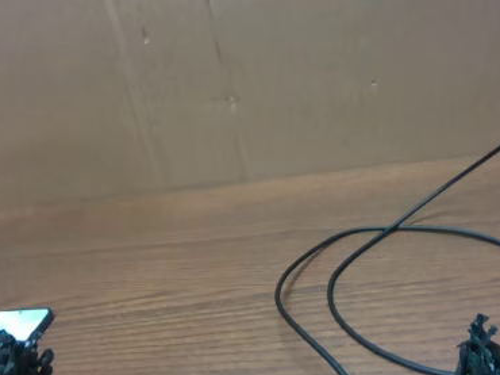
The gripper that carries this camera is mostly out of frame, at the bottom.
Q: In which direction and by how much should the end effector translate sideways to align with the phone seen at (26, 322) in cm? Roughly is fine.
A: left: 22 cm
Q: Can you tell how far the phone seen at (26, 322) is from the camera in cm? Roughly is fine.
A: approx. 43 cm
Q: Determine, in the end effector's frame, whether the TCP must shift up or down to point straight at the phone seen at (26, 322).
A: down
